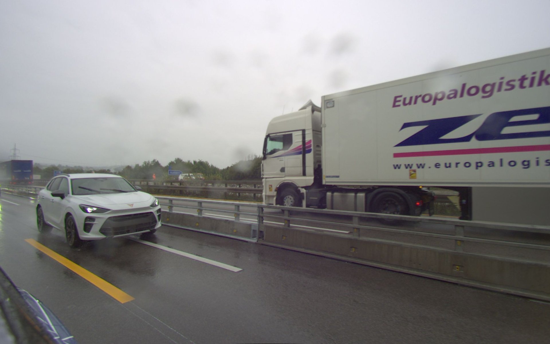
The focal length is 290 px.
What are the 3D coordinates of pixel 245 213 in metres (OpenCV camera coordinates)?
(-0.98, 1.63, 11.15)

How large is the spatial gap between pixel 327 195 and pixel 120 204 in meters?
5.98

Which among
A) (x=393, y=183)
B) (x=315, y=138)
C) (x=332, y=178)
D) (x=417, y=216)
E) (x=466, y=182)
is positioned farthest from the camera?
(x=315, y=138)

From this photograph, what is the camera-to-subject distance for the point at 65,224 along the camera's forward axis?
6493mm

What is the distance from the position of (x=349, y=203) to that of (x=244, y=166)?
56887 millimetres

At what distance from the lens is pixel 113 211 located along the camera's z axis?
6.88 m

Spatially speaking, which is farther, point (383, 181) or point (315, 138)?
point (315, 138)

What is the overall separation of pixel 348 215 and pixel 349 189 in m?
0.80

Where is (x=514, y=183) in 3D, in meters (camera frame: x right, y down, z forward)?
(5.37, 0.28, 6.31)

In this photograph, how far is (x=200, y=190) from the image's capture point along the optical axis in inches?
788

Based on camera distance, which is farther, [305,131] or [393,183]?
[305,131]

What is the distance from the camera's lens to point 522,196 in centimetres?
778

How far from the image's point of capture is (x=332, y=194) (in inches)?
358

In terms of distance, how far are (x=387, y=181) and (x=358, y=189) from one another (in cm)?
97

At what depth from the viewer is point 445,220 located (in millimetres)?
3961

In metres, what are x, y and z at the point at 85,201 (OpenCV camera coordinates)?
(-4.32, 0.70, 6.67)

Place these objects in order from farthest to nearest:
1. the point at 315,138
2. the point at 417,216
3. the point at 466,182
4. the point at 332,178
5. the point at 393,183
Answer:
the point at 315,138, the point at 332,178, the point at 393,183, the point at 466,182, the point at 417,216

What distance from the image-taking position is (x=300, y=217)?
9944 millimetres

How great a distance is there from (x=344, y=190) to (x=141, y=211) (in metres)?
6.01

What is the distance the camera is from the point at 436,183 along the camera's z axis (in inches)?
285

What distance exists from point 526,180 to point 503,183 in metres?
0.39

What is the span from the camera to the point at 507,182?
6333mm

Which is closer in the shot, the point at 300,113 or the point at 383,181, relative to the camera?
the point at 383,181
